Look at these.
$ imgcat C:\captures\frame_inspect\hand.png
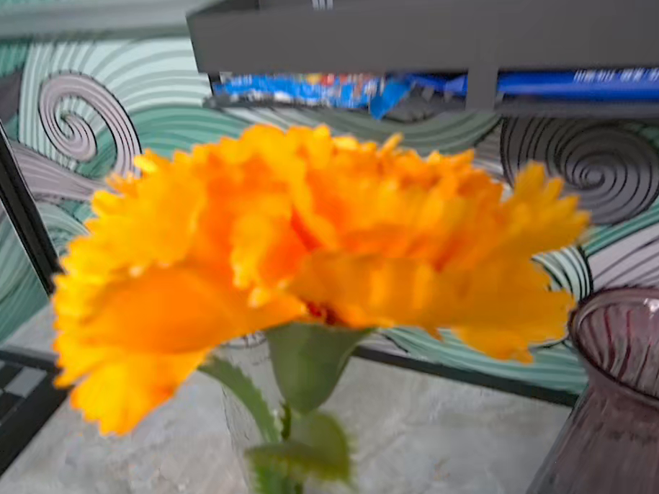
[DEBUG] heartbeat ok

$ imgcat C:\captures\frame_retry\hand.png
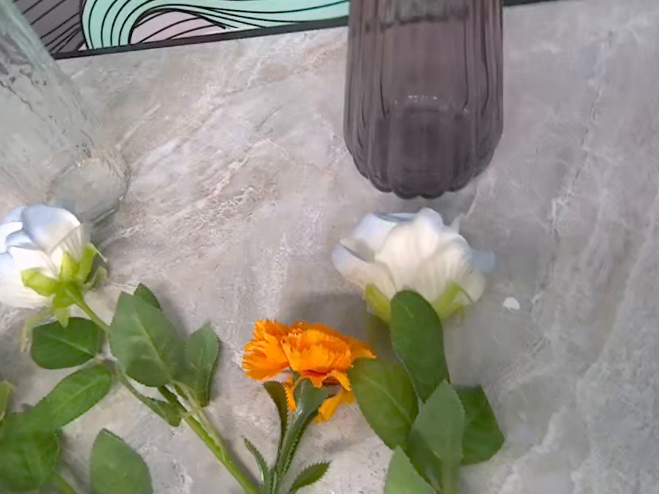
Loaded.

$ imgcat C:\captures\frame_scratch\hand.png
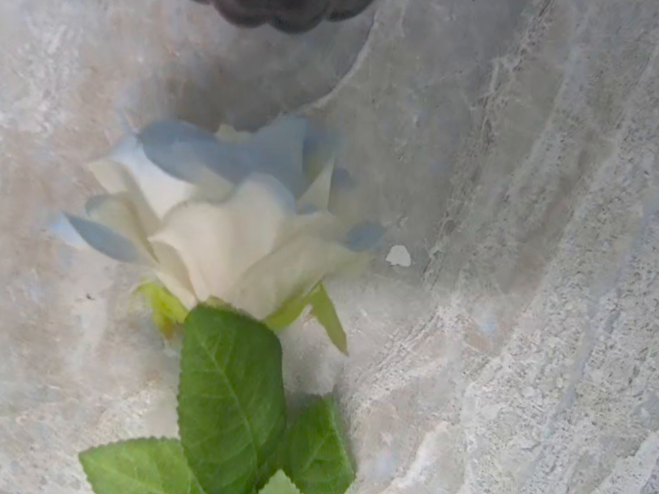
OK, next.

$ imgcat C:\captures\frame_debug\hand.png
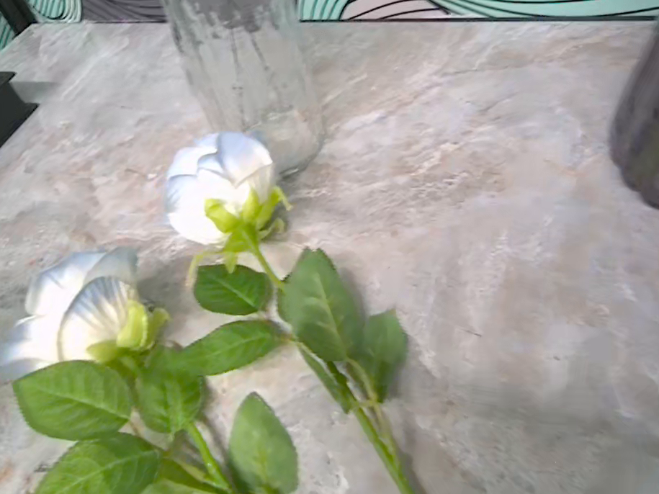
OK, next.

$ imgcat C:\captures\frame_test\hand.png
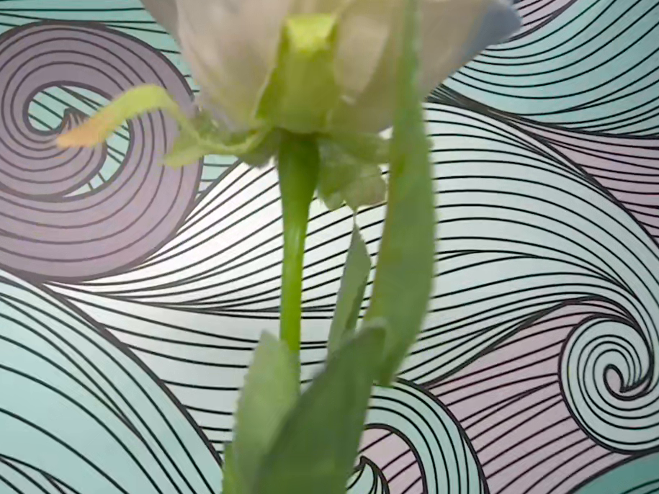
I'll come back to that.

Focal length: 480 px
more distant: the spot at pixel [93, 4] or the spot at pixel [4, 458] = spot at pixel [93, 4]
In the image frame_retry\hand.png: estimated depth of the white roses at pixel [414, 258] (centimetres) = 25.7
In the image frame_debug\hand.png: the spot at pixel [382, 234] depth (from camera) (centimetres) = 29.2
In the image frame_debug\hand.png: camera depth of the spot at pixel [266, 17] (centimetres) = 27.8
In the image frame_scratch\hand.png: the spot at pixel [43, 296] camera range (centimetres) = 14.9
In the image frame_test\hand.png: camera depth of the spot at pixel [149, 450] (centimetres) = 30.1
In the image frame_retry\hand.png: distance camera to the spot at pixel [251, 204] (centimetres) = 34.6
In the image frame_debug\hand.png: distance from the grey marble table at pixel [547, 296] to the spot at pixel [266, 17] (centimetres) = 20.6
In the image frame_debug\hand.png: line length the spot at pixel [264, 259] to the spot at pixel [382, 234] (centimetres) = 7.2
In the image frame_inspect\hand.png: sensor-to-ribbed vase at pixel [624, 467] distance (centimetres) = 32.5
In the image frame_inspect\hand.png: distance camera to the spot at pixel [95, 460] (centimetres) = 49.1
